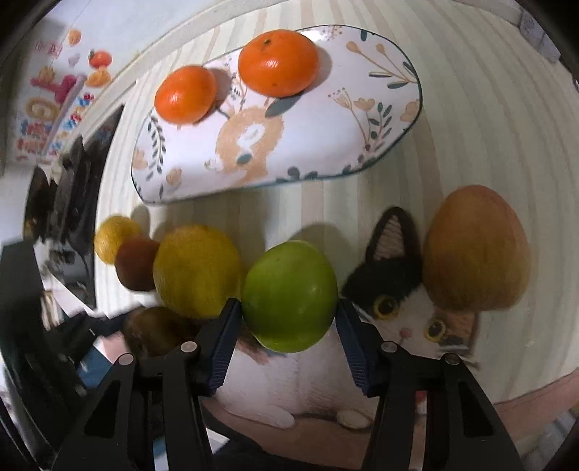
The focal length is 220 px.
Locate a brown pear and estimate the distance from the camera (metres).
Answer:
[475,248], 0.068 metres

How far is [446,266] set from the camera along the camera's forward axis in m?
0.079

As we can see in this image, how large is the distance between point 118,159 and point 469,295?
0.438 meters

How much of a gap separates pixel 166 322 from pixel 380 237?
17.1 cm

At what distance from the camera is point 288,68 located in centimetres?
11.5

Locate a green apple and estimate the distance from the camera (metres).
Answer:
(289, 295), 0.099 metres

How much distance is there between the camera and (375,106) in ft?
0.414

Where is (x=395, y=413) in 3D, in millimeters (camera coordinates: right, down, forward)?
(29, 44, 42)

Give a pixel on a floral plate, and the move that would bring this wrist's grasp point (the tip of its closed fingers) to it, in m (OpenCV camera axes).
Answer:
(325,137), offset (0.025, -0.112, 0.011)

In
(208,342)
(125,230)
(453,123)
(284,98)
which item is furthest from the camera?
(125,230)

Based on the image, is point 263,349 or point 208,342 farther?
point 263,349

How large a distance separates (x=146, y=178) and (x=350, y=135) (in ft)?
0.652

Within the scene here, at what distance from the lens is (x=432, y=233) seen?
93mm

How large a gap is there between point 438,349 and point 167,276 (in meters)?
0.181

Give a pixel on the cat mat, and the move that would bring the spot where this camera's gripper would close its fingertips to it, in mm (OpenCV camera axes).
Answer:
[398,326], offset (71, 15, -3)

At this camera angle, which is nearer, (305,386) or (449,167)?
(449,167)

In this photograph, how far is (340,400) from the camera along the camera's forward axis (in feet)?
0.445

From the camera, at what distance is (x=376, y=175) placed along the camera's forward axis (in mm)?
136

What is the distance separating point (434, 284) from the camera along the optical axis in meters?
0.086

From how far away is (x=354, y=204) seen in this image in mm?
141

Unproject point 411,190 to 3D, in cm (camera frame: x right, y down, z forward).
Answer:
(8.1, -3.7, 12.7)

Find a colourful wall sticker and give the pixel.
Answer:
[58,92]
